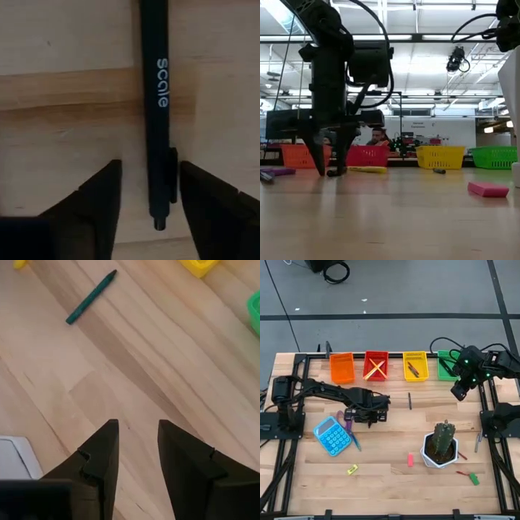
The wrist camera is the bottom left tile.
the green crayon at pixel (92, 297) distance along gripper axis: 8.9 in.
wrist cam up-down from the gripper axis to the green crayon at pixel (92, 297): 2.1 in up.
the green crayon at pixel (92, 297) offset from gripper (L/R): 1.7 in left.
